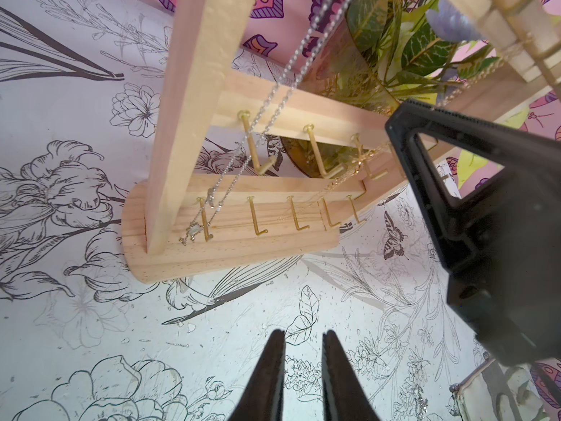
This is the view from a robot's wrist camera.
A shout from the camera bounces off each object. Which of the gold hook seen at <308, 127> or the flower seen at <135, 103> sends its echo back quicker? the gold hook
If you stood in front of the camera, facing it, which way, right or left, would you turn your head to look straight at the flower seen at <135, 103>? right
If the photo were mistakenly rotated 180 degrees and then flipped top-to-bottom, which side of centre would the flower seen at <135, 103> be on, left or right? right
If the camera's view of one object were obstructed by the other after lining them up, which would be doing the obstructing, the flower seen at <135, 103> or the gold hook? the gold hook
